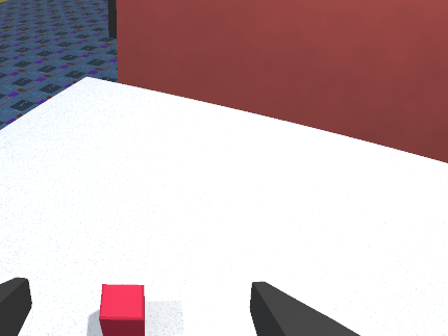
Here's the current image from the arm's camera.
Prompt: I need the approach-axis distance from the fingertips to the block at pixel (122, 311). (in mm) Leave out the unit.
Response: 66

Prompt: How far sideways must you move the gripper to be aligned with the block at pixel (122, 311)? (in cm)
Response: 1.5 to the left

